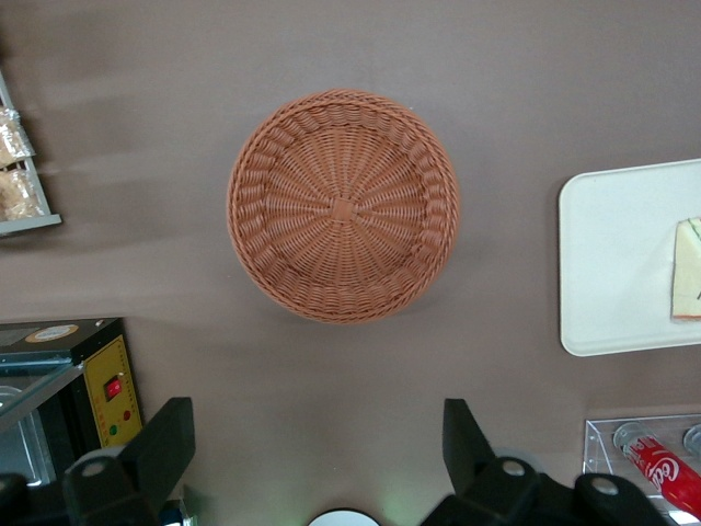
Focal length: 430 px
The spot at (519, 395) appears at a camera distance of 25.6 in.
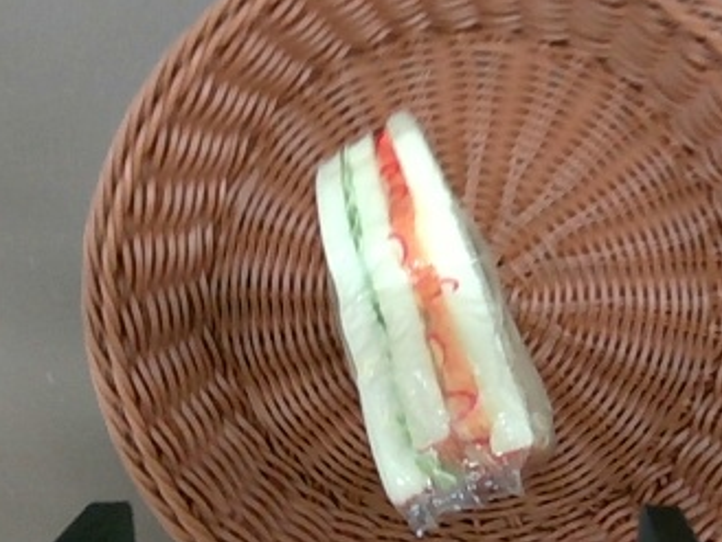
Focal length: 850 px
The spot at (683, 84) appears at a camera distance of 12.6 in.
